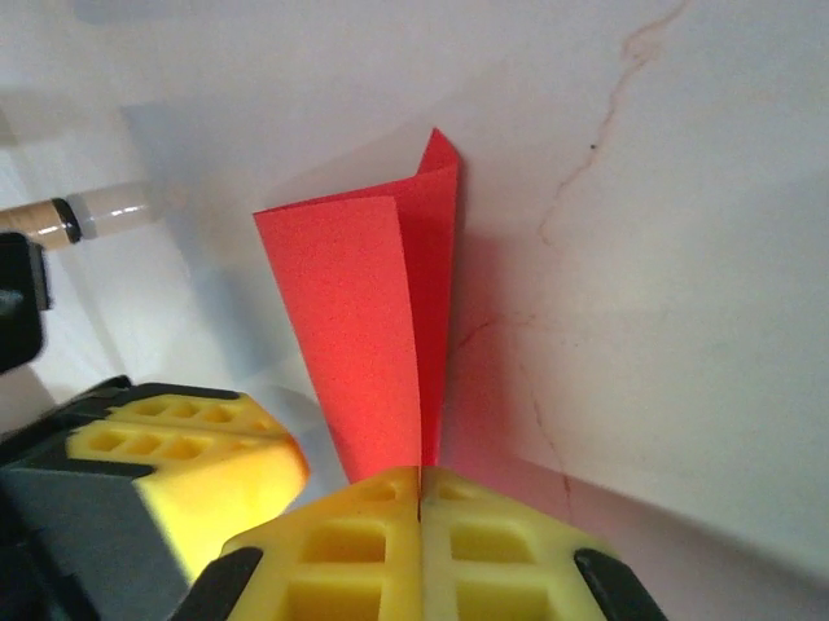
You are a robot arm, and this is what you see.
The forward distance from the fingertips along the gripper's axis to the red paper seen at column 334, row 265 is 1.8 in.
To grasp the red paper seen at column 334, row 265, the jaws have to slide left.
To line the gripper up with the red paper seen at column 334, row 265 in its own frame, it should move 0.8 in to the left and 1.1 in up.
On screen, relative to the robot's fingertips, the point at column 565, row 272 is higher.
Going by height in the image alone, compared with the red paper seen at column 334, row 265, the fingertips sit lower.
